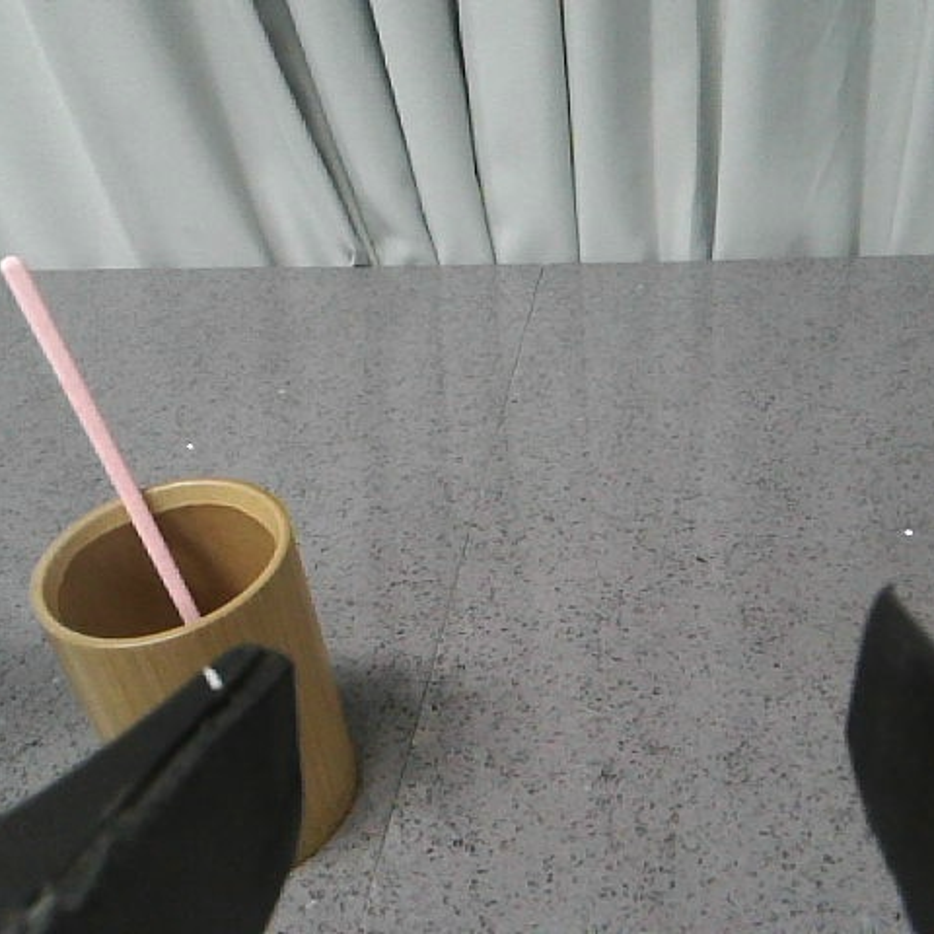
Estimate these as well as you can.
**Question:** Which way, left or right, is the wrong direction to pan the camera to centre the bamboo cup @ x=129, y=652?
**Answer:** Right

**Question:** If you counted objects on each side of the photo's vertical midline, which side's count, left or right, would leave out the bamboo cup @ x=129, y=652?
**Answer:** Right

